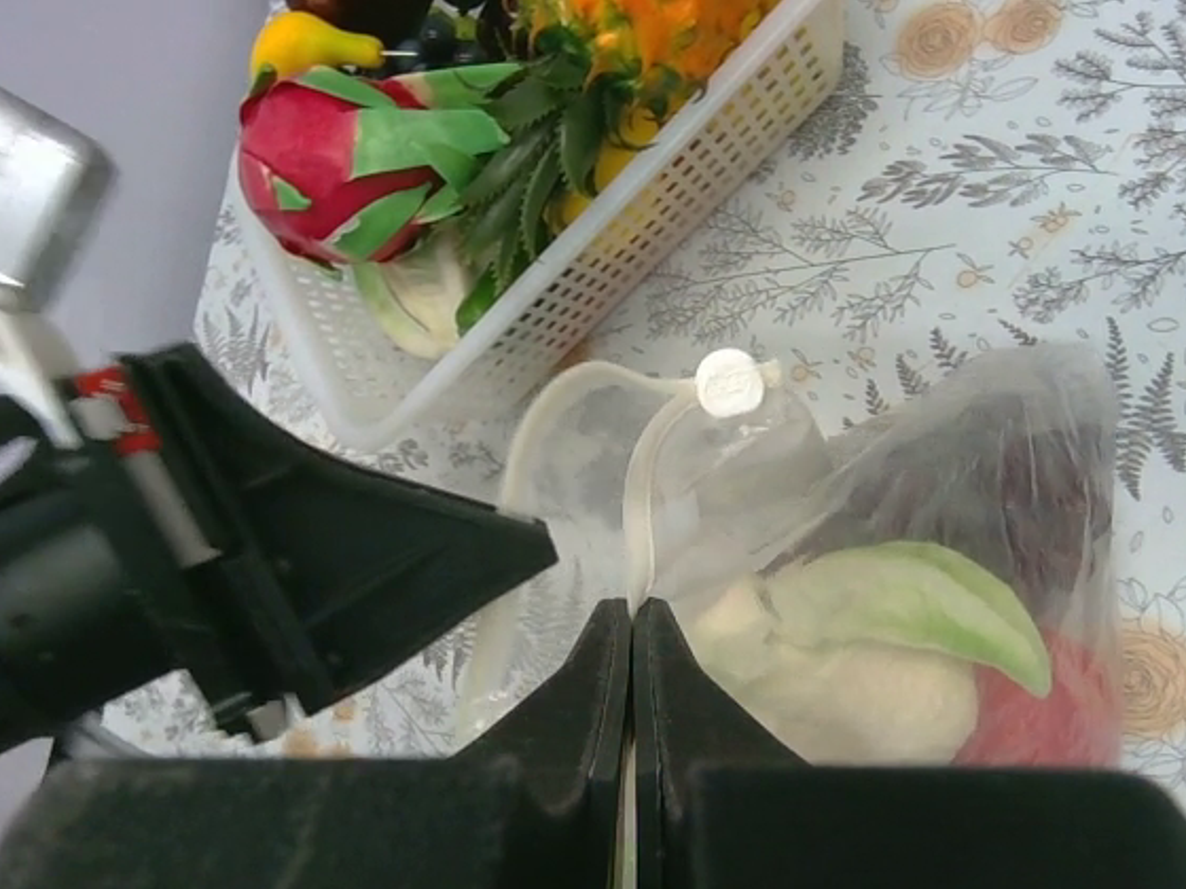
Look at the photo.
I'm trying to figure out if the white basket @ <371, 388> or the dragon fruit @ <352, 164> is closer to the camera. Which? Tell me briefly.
It looks like the dragon fruit is nearer.
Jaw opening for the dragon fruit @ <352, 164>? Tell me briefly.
Approximately 8.2cm.
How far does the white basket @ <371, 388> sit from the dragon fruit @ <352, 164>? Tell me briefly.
approx 12.6cm
